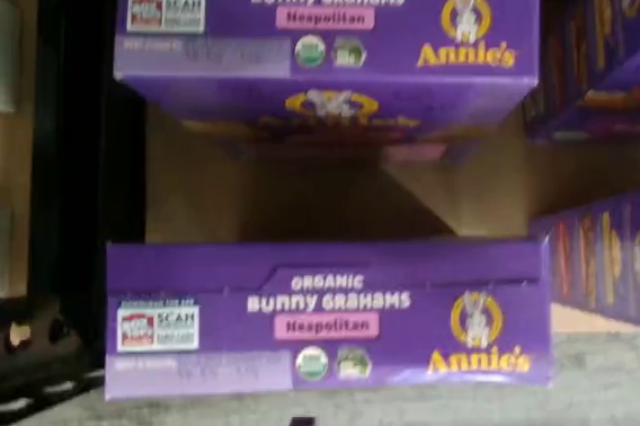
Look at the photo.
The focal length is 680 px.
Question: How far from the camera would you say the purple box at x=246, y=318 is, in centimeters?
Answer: 21

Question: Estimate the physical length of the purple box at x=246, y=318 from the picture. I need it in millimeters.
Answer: 133

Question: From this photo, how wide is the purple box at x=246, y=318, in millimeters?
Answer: 43

